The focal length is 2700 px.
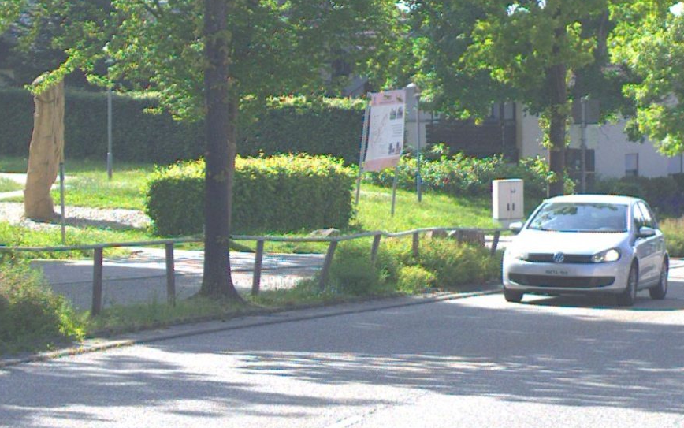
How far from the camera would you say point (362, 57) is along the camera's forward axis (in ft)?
161

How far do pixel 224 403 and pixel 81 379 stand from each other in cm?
212

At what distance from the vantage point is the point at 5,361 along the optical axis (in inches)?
855

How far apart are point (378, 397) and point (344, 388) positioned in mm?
807

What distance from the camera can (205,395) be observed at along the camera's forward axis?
1941 centimetres

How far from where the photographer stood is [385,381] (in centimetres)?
2104

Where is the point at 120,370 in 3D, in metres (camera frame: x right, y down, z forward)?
(-1.76, 1.24, 21.47)

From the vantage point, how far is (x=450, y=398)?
19.5 meters

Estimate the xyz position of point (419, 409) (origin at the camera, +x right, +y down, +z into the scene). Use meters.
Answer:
(0.53, 1.33, 18.50)

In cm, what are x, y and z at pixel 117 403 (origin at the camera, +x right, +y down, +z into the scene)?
(-155, 130, 1857)

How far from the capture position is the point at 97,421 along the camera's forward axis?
1714 cm

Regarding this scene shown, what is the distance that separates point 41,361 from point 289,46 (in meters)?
30.4

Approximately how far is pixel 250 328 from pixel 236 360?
4.52 meters

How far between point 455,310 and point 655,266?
4.77m

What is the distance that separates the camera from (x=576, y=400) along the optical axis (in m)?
19.7

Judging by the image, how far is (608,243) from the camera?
36.2 metres

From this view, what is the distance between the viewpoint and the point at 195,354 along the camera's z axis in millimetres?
23646
